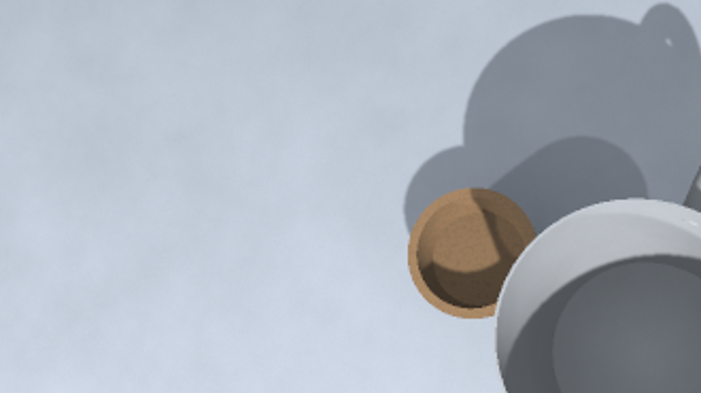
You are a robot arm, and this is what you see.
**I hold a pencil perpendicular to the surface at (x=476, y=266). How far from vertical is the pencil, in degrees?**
0

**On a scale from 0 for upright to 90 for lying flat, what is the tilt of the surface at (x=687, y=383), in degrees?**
90

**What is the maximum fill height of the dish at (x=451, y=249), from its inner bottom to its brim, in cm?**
1.7

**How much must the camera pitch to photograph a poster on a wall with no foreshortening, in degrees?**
68

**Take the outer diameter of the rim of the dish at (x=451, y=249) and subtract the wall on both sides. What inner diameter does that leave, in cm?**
4.6

